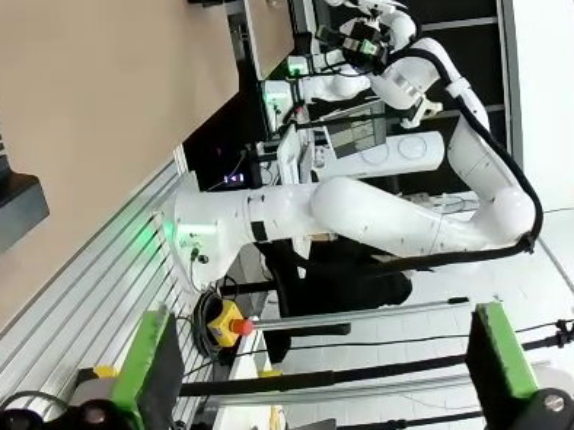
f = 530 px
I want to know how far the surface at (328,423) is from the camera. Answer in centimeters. The depth is 115.5 cm.
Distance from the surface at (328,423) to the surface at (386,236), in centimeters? My estimate is 48.7 cm.
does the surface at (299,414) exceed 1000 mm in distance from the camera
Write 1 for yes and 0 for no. 1
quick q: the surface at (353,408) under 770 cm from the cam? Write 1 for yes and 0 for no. 1
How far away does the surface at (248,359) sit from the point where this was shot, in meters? Around 1.274 m.
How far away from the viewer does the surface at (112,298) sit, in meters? Estimated at 0.807 m.
